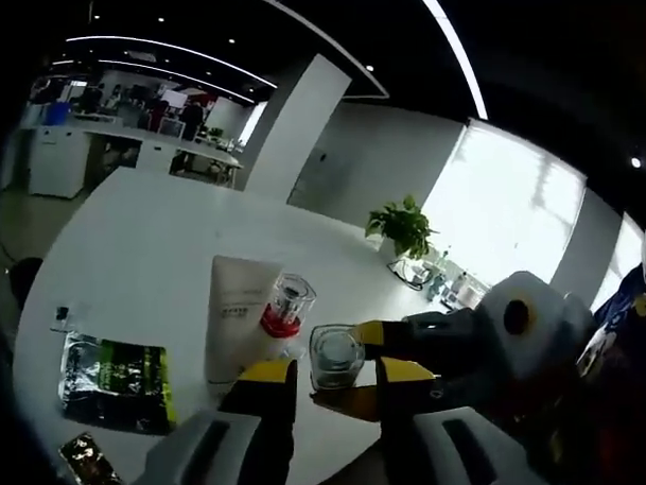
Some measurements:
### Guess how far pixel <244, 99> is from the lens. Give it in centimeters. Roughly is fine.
454

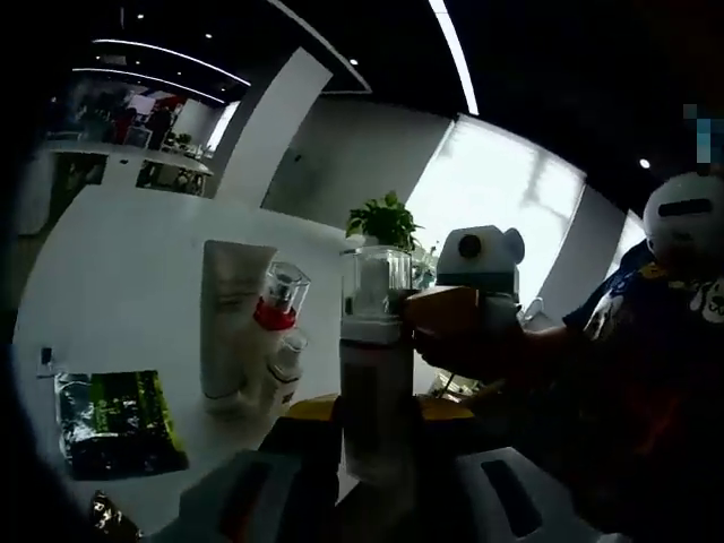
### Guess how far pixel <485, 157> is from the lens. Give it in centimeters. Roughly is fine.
208

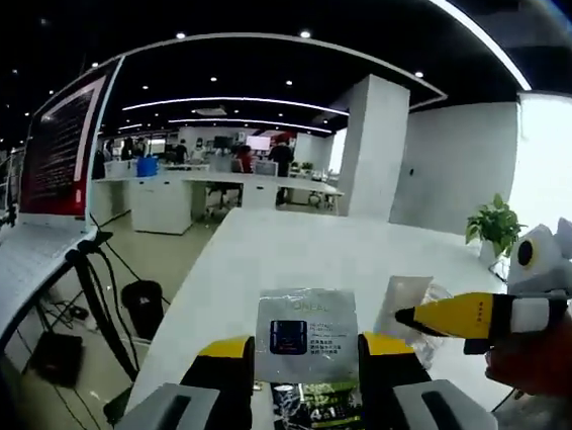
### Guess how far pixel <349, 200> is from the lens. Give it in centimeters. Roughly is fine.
278

